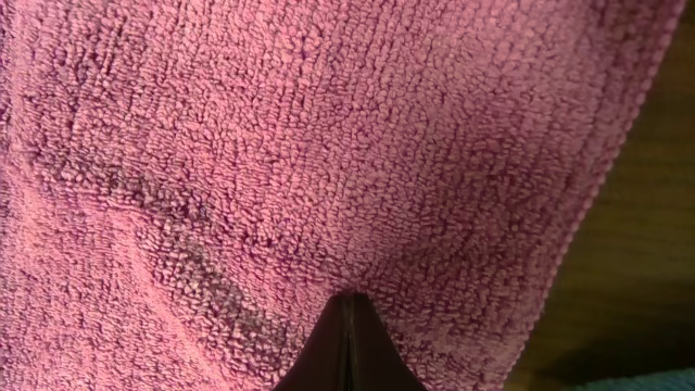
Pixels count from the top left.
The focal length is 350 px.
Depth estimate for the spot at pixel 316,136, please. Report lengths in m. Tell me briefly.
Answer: I'd estimate 0.090 m.
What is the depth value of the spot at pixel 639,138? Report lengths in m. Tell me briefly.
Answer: Somewhere near 0.078 m.
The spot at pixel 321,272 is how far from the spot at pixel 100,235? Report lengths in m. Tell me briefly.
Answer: Close to 0.070 m.
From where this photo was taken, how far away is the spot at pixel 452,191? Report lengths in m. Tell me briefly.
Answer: It's 0.086 m away.
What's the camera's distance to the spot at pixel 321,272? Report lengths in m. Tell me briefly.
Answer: Somewhere near 0.094 m.
